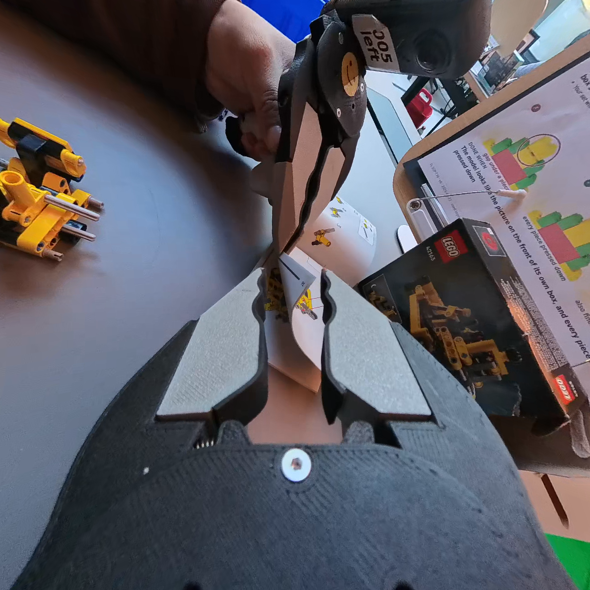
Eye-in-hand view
Q1. From the camera, how far is the dark lego box at (463, 312)?
A1. approx. 19.0 cm

Q2. Which is nearer to us in this shot, pixel (273, 547) or the clipboard at (411, 178)?
A2. pixel (273, 547)

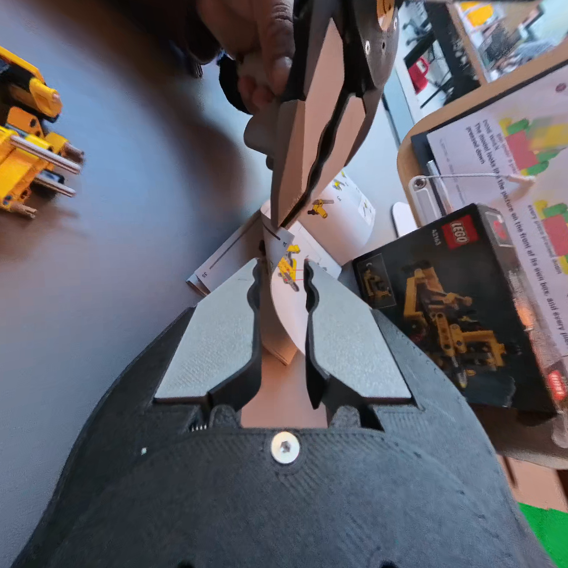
Q3. From the camera, how far is the booklet page at (277, 246)?
A3. approx. 14.9 cm

Q4. Which is nearer to us in this shot, pixel (209, 201) or pixel (21, 469)?
A4. pixel (21, 469)

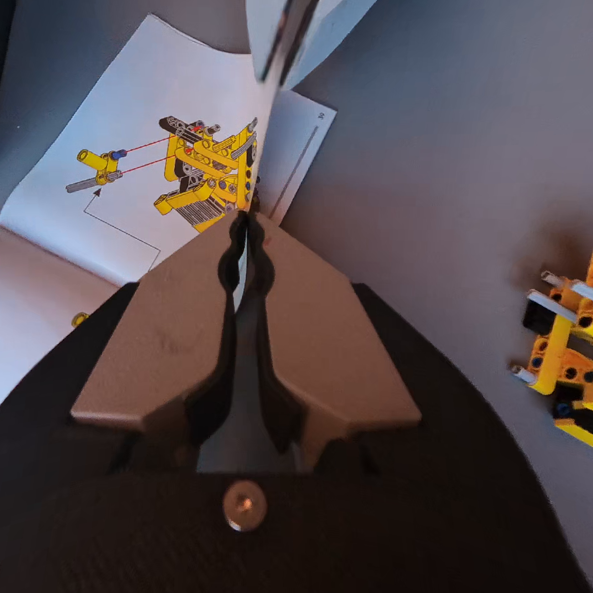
Q5. From the camera, how far is the open instruction booklet at (142, 105)?
A5. approx. 14.7 cm

Q6. Which is nearer to us in this shot, pixel (12, 250) or pixel (135, 586)?
A6. pixel (135, 586)

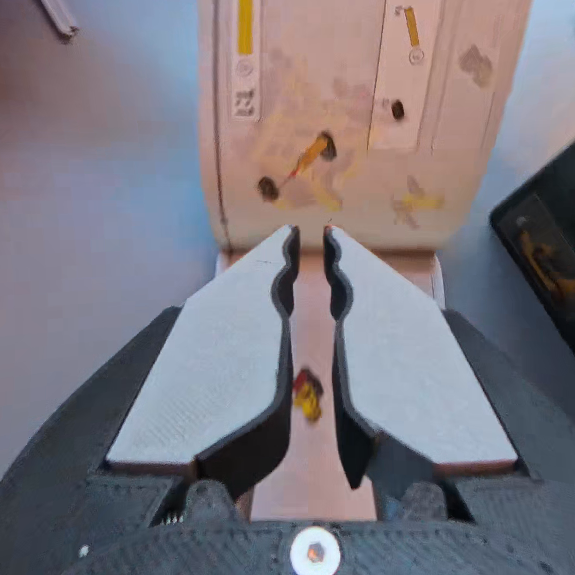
Q7. From the camera, how far is pixel (350, 428)?
A7. approx. 7.2 cm

Q8. Which is nearer to us in this shot, pixel (53, 109) or pixel (307, 425)?
A8. pixel (307, 425)

